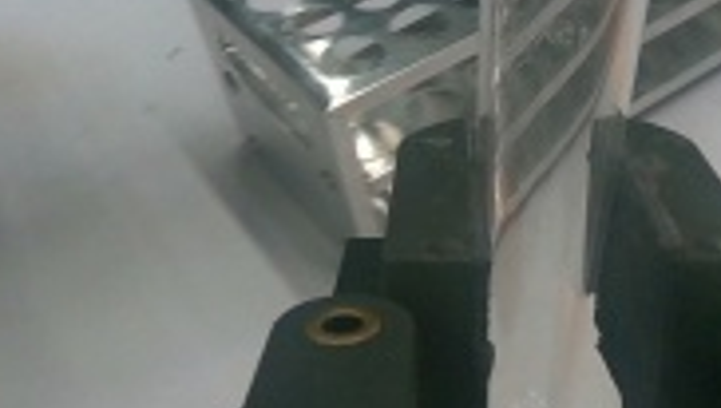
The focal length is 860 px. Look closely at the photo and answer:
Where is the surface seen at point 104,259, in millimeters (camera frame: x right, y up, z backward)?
(-88, -19, -315)

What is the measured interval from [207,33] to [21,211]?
104mm

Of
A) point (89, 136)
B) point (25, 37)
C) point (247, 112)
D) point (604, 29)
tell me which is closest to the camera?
point (604, 29)

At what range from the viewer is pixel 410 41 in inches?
9.69

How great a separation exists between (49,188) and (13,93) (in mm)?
78

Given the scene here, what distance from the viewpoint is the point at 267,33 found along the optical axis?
0.263 m

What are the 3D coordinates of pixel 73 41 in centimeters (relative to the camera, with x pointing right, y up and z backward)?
(-13.4, 7.7, -43.0)

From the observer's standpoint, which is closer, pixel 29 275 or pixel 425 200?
pixel 425 200

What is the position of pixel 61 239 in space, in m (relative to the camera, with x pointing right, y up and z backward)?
(-0.106, -0.013, -0.328)

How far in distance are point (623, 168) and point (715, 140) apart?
234 mm

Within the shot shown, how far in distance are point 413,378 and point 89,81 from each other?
14.36 inches

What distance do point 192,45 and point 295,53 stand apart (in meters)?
0.166

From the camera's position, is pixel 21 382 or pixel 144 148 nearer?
pixel 21 382

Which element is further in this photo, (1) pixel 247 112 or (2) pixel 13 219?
(2) pixel 13 219

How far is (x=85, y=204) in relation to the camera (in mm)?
340

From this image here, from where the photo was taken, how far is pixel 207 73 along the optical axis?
0.388m

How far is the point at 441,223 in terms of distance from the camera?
8.2cm

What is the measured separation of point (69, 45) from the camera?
1.399 feet

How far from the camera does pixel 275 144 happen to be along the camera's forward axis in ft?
0.990

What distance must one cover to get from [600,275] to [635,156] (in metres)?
0.014

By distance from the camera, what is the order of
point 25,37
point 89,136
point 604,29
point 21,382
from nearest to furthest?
point 604,29, point 21,382, point 89,136, point 25,37

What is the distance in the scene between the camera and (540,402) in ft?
0.346

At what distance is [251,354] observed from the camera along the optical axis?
271mm
